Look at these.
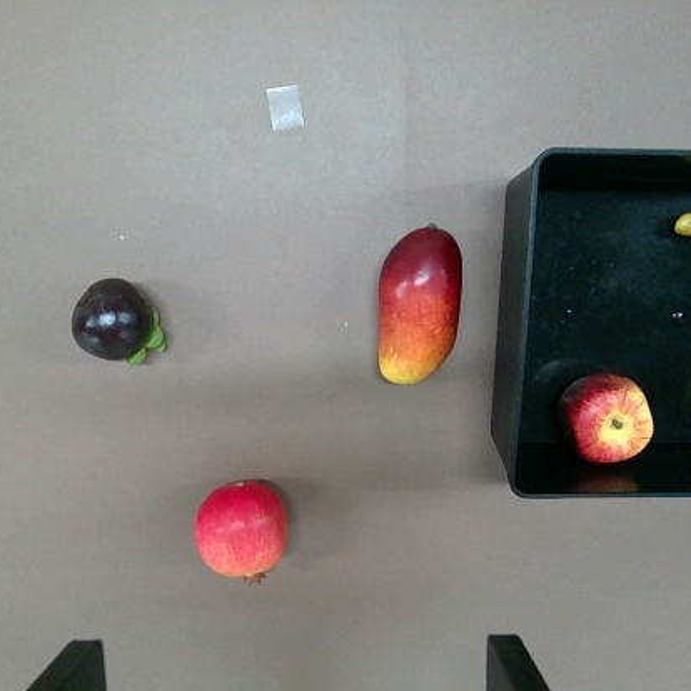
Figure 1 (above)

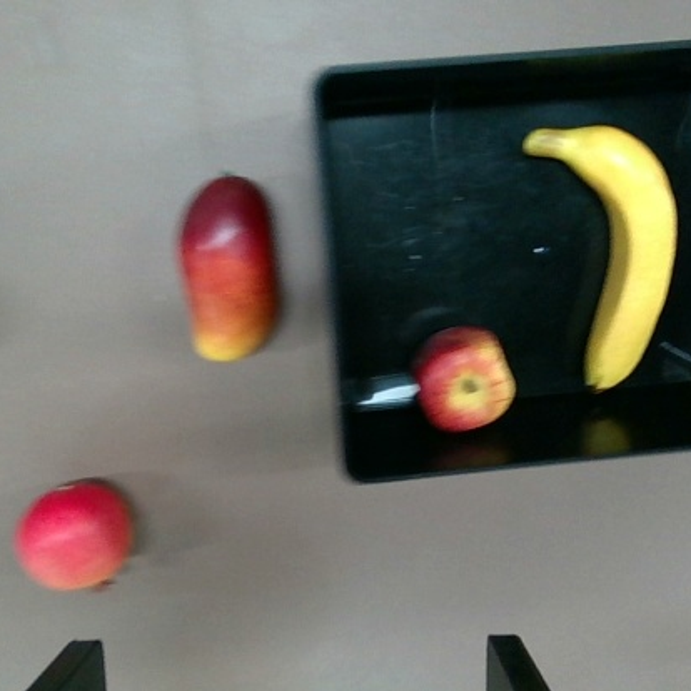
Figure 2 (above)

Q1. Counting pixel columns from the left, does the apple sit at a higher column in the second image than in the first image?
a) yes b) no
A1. b) no

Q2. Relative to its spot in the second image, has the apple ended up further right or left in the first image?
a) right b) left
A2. a) right

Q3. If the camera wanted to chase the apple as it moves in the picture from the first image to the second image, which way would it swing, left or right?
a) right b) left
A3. b) left

